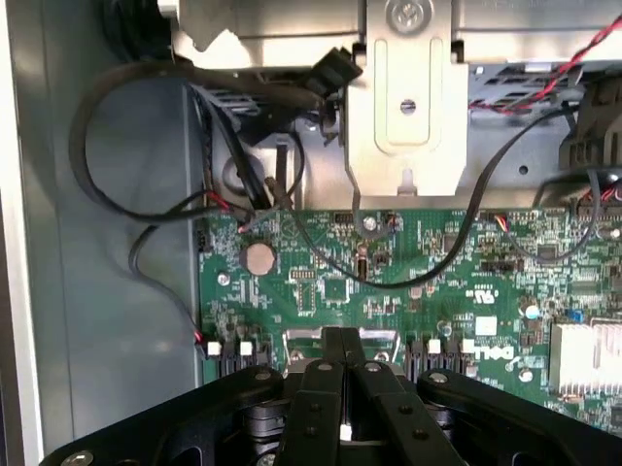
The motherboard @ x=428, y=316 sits 24.5 centimeters from the camera.
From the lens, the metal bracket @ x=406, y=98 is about 15.5 centimeters away.
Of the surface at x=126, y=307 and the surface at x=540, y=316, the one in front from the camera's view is the surface at x=126, y=307.
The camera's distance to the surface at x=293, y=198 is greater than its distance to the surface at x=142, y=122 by 7.3 centimeters.
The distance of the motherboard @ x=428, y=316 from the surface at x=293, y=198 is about 11.7 centimeters.
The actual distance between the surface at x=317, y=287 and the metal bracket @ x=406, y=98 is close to 13.3 centimeters.
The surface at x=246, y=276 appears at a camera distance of 25.0 centimeters.
